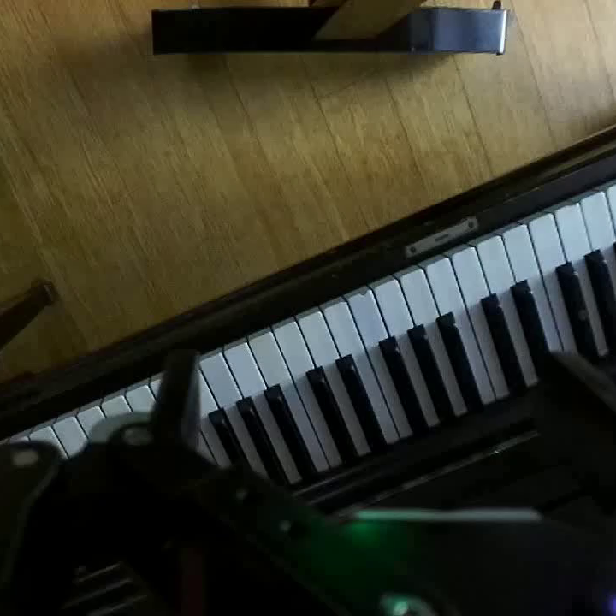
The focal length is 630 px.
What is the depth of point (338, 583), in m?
0.07
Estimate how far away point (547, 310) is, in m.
0.55
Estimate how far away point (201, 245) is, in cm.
126.3
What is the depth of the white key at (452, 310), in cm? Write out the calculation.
Real size: about 13.8 cm
Opposite edges: (435, 260), (484, 403)
Size in the image = sqrt((484 - 435)^2 + (403 - 260)^2) = 151 px
Depth = focal length * real size / size in the image = 630 * 13.8 / 151 = 57.6 cm
